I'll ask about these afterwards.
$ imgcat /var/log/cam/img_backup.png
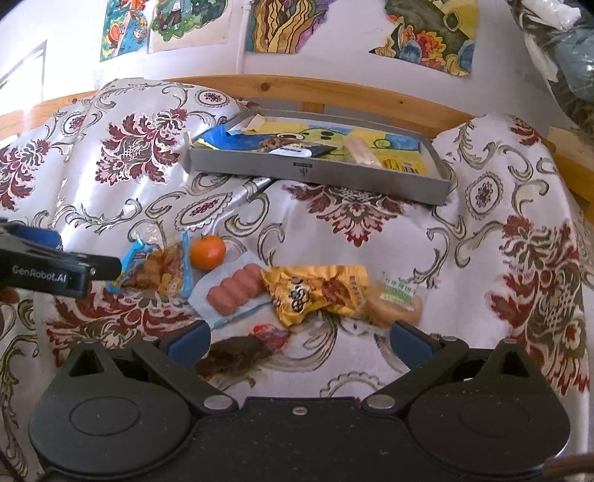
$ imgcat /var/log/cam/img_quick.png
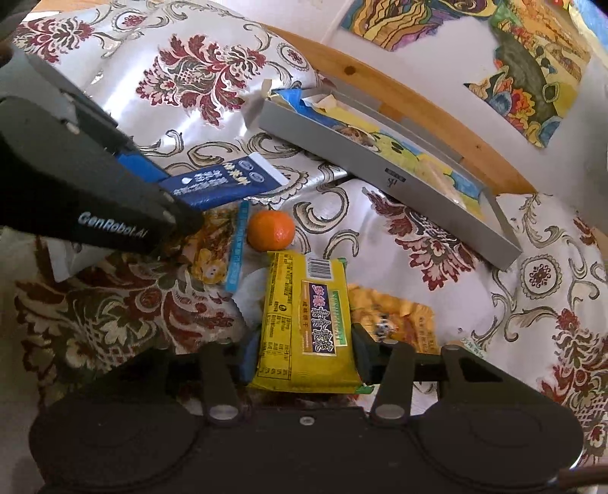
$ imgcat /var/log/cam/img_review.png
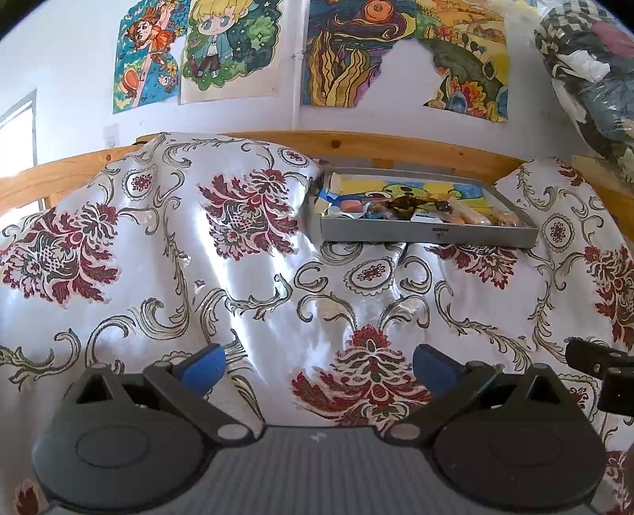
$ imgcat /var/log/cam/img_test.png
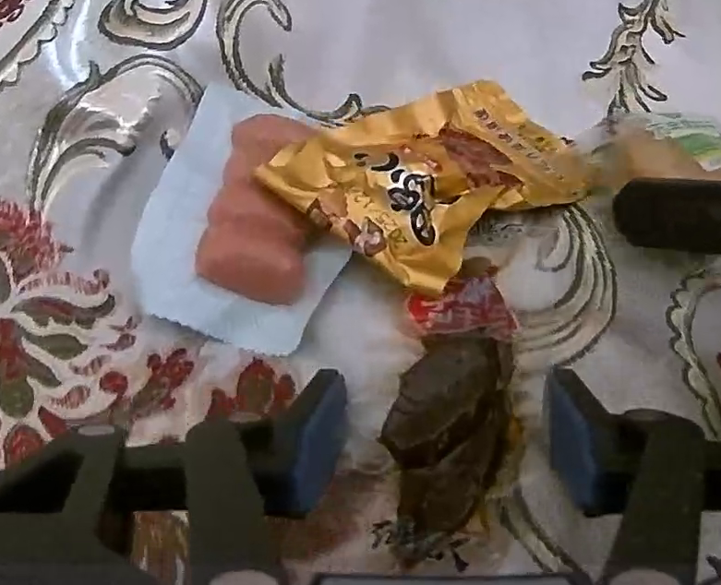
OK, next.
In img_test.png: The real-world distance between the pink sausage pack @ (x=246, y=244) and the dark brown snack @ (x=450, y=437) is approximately 0.08 metres.
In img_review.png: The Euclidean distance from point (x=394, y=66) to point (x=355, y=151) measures 0.25 metres.
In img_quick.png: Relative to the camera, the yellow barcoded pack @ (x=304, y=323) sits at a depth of 0.14 metres.
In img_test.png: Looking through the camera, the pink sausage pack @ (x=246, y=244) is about 0.19 metres away.
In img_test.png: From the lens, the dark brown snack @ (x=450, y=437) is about 0.15 metres away.
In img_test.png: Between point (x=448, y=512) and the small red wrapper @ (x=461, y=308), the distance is 0.06 metres.
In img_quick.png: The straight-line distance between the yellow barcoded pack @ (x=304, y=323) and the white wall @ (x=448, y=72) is 0.61 metres.
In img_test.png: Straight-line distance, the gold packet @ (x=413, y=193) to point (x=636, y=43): 0.14 metres.
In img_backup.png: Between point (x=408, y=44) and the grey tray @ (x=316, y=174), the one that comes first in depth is the grey tray @ (x=316, y=174).
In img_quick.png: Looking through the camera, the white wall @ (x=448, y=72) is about 0.44 metres away.
